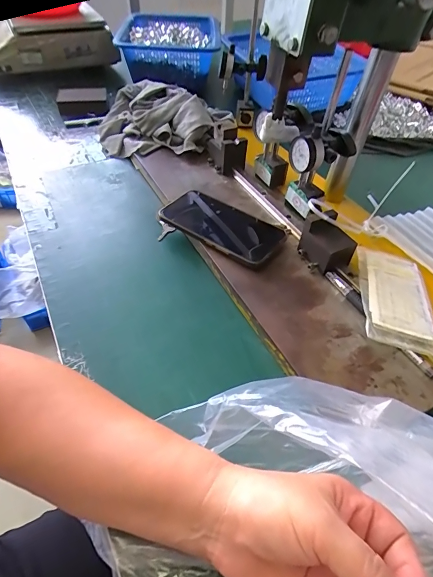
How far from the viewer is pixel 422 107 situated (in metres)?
0.754

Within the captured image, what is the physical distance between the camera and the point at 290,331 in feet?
1.183

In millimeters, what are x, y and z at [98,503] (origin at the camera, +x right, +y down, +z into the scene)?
(-78, 142, 233)

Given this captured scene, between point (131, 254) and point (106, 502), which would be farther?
point (131, 254)

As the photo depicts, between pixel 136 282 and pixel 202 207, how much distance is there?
15.9 cm

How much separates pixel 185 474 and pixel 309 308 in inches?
8.70

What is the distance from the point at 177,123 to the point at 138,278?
0.327 m

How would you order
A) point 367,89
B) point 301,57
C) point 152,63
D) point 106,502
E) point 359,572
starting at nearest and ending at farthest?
point 359,572
point 106,502
point 301,57
point 367,89
point 152,63

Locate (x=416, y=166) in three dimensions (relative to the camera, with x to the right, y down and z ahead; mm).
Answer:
(409, -248, 721)

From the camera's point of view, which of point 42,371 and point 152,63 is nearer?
point 42,371

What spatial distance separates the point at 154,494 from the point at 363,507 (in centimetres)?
13.1

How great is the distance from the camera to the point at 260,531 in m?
0.199

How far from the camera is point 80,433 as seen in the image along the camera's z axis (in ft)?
0.798

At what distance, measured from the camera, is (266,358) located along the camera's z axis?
0.361 m

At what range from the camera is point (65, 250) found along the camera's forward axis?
467 mm

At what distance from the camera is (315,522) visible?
193 millimetres

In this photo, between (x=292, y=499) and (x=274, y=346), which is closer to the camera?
(x=292, y=499)

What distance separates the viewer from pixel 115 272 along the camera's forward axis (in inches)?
17.37

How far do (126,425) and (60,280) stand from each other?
242 mm

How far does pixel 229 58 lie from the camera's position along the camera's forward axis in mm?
566

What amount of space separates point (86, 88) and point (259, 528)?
0.860 m

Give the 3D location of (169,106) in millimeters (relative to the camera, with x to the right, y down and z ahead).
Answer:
(-81, -312, 606)

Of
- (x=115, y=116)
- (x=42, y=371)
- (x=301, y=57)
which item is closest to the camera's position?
(x=42, y=371)
